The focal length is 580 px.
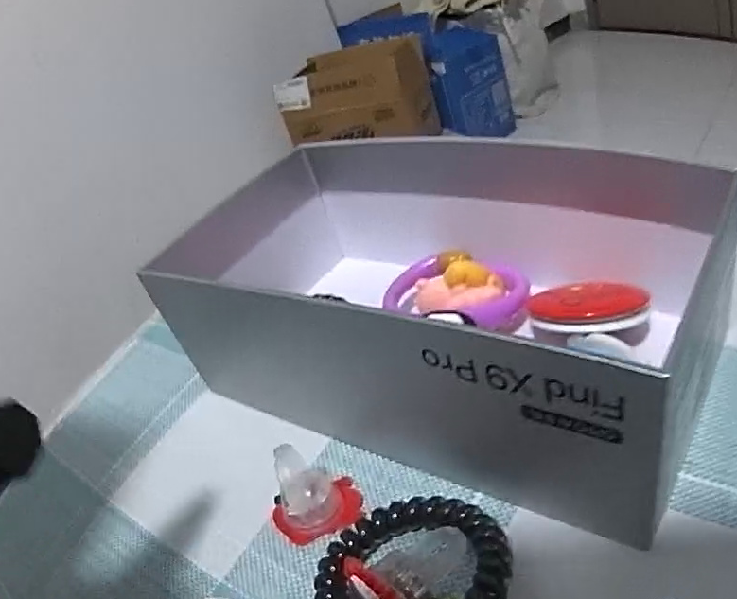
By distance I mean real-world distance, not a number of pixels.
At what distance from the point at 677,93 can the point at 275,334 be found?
168.4 centimetres

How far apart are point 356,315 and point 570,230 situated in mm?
100

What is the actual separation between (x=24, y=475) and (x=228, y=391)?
11.0cm

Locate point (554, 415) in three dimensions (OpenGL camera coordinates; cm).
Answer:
(3.9, -2.4, -11.6)

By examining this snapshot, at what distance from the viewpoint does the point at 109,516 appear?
198 millimetres

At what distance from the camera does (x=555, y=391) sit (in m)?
0.111

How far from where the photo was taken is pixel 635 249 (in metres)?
0.184

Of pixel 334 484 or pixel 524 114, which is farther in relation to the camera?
pixel 524 114

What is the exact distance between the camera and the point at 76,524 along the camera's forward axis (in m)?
0.200

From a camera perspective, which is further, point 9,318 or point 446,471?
point 9,318

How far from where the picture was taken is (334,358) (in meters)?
0.156

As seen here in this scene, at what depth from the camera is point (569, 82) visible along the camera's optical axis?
1.683 metres

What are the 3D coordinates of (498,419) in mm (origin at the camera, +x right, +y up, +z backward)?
(30, -27, -129)

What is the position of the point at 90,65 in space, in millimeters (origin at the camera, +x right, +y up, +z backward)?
(-480, 431, -879)

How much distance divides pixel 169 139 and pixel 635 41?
1801 millimetres

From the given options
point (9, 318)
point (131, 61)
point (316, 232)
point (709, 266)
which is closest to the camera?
point (709, 266)

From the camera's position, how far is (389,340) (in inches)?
5.31

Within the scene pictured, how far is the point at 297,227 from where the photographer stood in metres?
0.261

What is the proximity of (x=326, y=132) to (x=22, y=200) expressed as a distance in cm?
57.7

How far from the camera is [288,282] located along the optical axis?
26.3 cm

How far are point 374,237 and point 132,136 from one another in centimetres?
87.4

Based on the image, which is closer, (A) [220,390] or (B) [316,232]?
(A) [220,390]

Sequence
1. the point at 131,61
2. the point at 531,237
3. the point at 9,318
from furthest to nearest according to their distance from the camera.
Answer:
the point at 131,61, the point at 9,318, the point at 531,237
